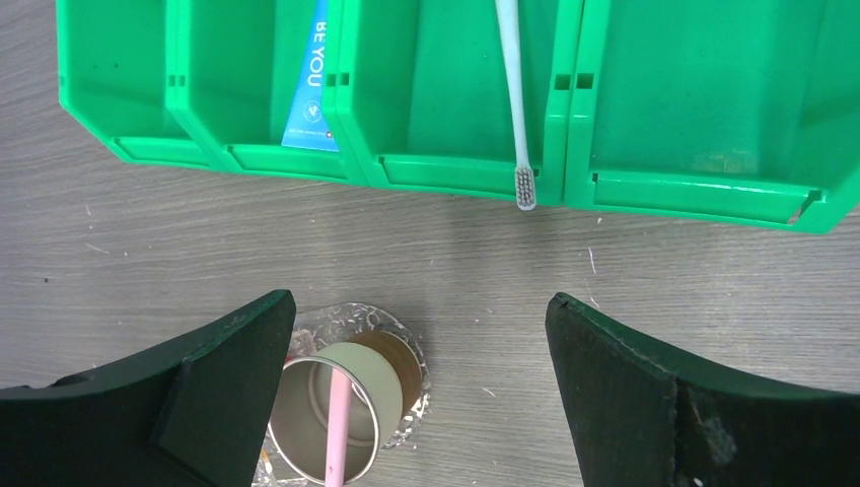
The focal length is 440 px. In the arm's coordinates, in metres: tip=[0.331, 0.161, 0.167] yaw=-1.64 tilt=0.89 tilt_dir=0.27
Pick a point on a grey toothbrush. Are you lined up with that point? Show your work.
Grey toothbrush: pixel (512, 91)
Going straight down, the gripper lands at: (507, 266)
Offset right in the picture ≈ 0.011 m
Offset up in the picture ≈ 0.100 m
Picture right, in the arm's axes = (cos(yaw), sin(yaw)) = (cos(-1.64), sin(-1.64)) = (-0.069, -0.998)
Picture up, in the arm's axes = (-sin(yaw), cos(yaw)) = (0.998, -0.069)
Move = offset right · picture right + offset up · picture up = 0.011 · (-0.069, -0.998) + 0.100 · (0.998, -0.069) = (0.099, -0.018) m
Target = tip + move = (0.331, 0.161) + (0.099, -0.018) = (0.430, 0.143) m
Distance to move = √(0.099² + (-0.018)²) = 0.101 m
Lined up (within 0.02 m)? 0.101 ≥ 0.02, so no
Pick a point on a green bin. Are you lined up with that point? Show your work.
Green bin: pixel (700, 193)
Going straight down, the gripper lands at: (507, 266)
Offset right in the picture ≈ 0.102 m
Offset up in the picture ≈ 0.042 m
Picture right, in the arm's axes = (cos(yaw), sin(yaw)) = (cos(-1.64), sin(-1.64)) = (-0.069, -0.998)
Picture up, in the arm's axes = (-sin(yaw), cos(yaw)) = (0.998, -0.069)
Move = offset right · picture right + offset up · picture up = 0.102 · (-0.069, -0.998) + 0.042 · (0.998, -0.069) = (0.035, -0.105) m
Target = tip + move = (0.331, 0.161) + (0.035, -0.105) = (0.366, 0.056) m
Distance to move = √(0.035² + (-0.105)²) = 0.111 m
Lined up (within 0.02 m)? 0.111 ≥ 0.02, so no
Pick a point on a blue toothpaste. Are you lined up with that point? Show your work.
Blue toothpaste: pixel (309, 91)
Going straight down, the gripper lands at: (507, 266)
Offset right in the picture ≈ -0.117 m
Offset up in the picture ≈ 0.113 m
Picture right, in the arm's axes = (cos(yaw), sin(yaw)) = (cos(-1.64), sin(-1.64)) = (-0.069, -0.998)
Picture up, in the arm's axes = (-sin(yaw), cos(yaw)) = (0.998, -0.069)
Move = offset right · picture right + offset up · picture up = -0.117 · (-0.069, -0.998) + 0.113 · (0.998, -0.069) = (0.121, 0.109) m
Target = tip + move = (0.331, 0.161) + (0.121, 0.109) = (0.452, 0.270) m
Distance to move = √(0.121² + 0.109²) = 0.163 m
Lined up (within 0.02 m)? 0.163 ≥ 0.02, so no
